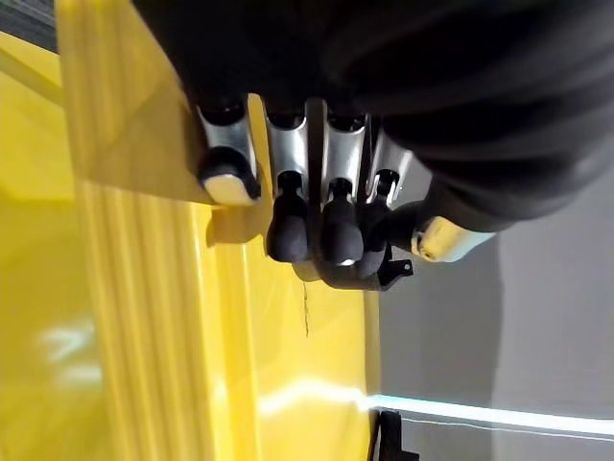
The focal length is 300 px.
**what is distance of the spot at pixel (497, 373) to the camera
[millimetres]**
740 mm

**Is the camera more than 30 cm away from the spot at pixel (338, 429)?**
no

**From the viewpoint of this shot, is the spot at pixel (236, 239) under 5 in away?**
yes

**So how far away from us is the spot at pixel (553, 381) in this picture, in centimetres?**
69.4 cm

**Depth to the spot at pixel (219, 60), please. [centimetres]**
6.8 cm

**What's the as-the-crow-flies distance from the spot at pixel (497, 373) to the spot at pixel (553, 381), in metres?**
0.113 m

